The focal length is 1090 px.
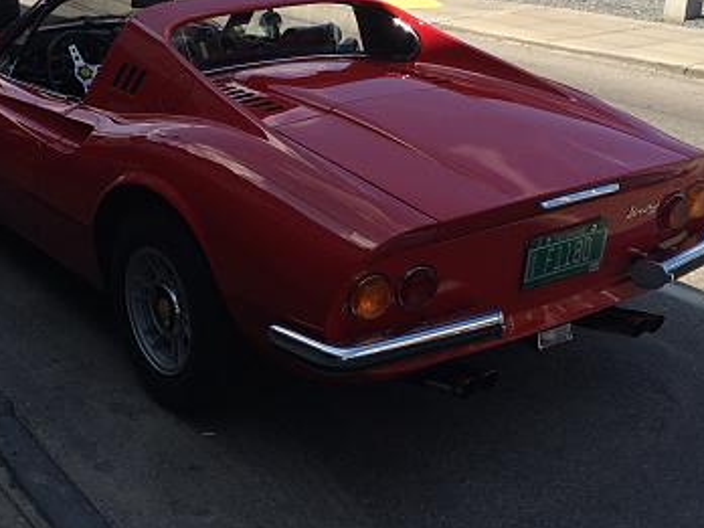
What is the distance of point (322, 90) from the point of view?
395 centimetres

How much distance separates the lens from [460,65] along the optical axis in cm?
464

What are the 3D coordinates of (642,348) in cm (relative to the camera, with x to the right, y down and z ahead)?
(116, 34, 446)

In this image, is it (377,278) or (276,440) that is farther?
(276,440)

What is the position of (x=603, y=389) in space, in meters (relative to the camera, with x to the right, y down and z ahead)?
(0.93, 0.46, 4.11)

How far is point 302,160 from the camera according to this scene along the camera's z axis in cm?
332

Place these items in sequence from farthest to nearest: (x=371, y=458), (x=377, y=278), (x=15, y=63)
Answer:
(x=15, y=63) > (x=371, y=458) > (x=377, y=278)

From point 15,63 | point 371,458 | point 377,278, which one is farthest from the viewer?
point 15,63

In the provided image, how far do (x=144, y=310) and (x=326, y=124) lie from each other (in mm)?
935

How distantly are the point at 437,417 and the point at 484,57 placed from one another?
1.65 metres

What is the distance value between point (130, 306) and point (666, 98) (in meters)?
6.80

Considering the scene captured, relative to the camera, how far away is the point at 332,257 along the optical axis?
3.01 m

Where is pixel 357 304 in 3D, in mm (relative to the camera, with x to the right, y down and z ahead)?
(13, 111, 3018)

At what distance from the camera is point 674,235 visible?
151 inches

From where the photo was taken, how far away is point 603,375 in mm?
4229

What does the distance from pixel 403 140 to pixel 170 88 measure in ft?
2.78

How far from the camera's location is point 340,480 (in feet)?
11.4

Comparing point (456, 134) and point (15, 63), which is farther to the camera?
point (15, 63)

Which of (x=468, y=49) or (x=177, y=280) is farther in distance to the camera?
(x=468, y=49)

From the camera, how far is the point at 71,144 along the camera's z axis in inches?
158

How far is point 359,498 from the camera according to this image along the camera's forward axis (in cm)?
338

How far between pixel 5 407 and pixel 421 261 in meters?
1.65

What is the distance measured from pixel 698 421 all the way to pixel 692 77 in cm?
722
